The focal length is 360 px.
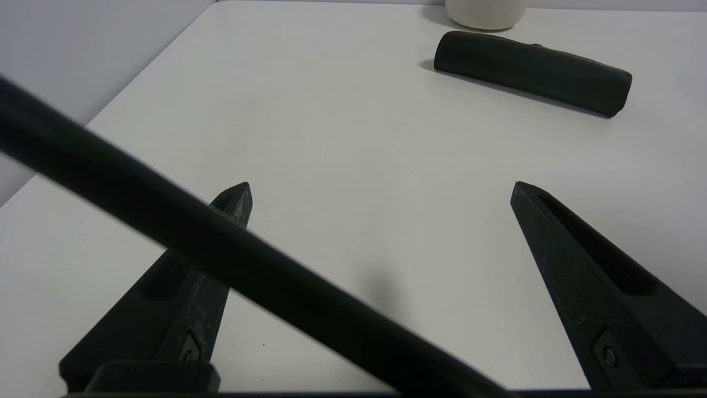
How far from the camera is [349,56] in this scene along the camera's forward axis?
1.368 feet

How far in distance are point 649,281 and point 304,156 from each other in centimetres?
24.1

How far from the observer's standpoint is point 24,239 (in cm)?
23.6

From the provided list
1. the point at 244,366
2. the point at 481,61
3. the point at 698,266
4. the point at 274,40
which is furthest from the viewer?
the point at 274,40

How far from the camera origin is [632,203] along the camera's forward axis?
25.3 cm

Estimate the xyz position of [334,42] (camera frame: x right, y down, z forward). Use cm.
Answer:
(-1.9, -19.1, 44.2)

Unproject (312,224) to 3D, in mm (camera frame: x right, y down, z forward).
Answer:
(-25, 19, 241)

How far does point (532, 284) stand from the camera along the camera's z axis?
20.8cm

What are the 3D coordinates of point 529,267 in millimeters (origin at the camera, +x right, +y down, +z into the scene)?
(110, 44, 216)

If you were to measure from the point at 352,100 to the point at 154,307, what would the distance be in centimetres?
30.4

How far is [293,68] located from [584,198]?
307mm

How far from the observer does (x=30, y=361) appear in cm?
18.2

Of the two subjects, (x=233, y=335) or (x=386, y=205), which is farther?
(x=386, y=205)

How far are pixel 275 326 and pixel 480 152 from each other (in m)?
0.207

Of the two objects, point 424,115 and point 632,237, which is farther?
point 424,115

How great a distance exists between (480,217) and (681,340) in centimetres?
18.2

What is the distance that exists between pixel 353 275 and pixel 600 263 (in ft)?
0.472

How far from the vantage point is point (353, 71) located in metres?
0.391

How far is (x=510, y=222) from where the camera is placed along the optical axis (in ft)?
0.789

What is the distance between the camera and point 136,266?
0.220m

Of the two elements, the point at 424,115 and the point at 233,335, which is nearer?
the point at 233,335

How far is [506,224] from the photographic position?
239mm

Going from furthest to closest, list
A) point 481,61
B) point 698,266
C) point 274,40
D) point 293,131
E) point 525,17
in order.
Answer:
point 525,17 > point 274,40 > point 481,61 > point 293,131 > point 698,266
